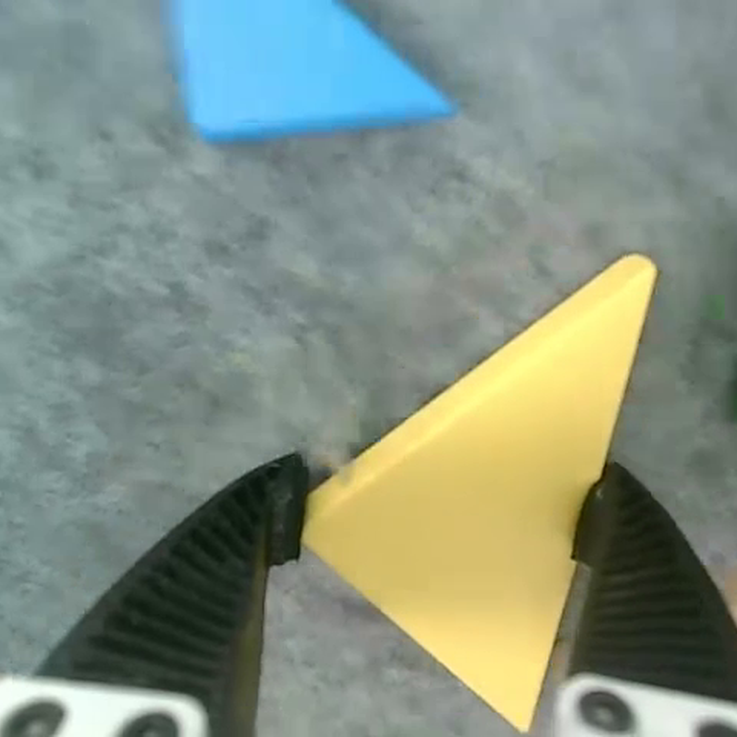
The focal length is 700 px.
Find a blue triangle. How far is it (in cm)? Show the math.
Position in the image: (289, 69)
Endpoints: (178, 70), (416, 70)
Span in the image = 416 − 178 = 238 px
Real span ≈ 3.3 cm
Depth = focal length × real span ÷ span in the image = 700 × 3.3 ÷ 238 = 9.7 cm
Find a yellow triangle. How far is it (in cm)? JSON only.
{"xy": [481, 513], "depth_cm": 12.4}
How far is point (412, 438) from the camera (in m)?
0.124
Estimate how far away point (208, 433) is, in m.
0.127
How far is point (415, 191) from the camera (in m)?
0.111
